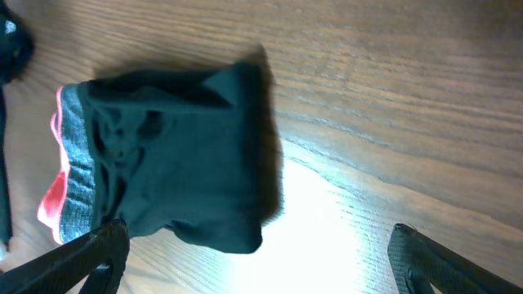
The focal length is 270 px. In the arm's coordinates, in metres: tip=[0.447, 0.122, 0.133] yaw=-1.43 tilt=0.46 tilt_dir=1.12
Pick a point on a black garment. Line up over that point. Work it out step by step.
Black garment: pixel (173, 121)
Going straight down, the gripper lands at: (324, 160)
Offset right in the image ≈ -0.136 m
Offset up in the image ≈ 0.029 m
Image right, in the arm's axes = (cos(yaw), sin(yaw)) = (cos(-1.43), sin(-1.43)) = (0.140, -0.990)
Image up, in the arm's axes = (-sin(yaw), cos(yaw)) = (0.990, 0.140)
Move = offset right × image right + offset up × image up = -0.136 × (0.140, -0.990) + 0.029 × (0.990, 0.140) = (0.010, 0.139) m
New position = tip + move = (0.447, 0.122) + (0.010, 0.139) = (0.457, 0.261) m
Distance to move = √(0.010² + 0.139²) = 0.139 m
Already lined up (within 0.02 m)? 0.139 ≥ 0.02, so no
